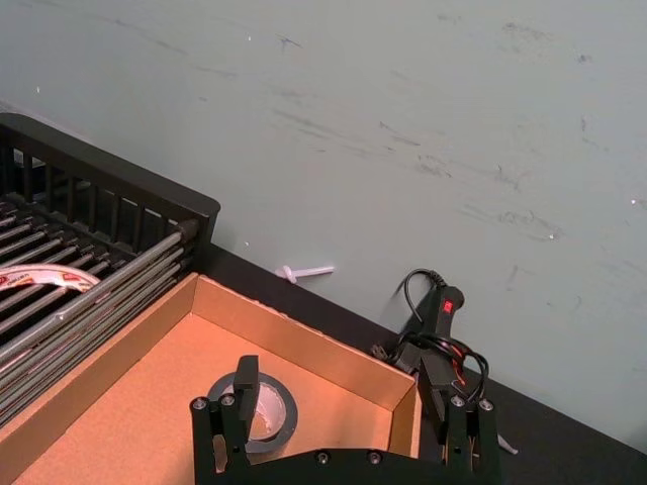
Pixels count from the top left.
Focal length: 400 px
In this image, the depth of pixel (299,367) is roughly 33 cm.
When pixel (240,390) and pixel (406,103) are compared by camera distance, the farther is pixel (406,103).
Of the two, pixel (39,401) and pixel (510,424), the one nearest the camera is pixel (39,401).
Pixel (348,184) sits 38 cm from the camera.
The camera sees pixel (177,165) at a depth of 43 cm.
